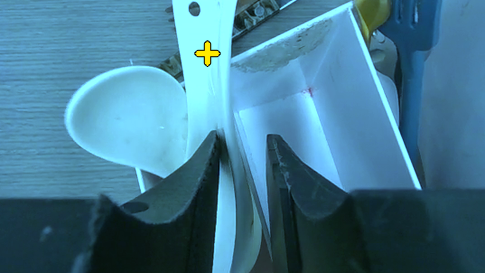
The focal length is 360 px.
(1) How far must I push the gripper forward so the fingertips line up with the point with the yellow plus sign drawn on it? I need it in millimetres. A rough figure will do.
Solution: Around 25 millimeters to go.
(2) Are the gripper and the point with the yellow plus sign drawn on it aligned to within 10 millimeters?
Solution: no
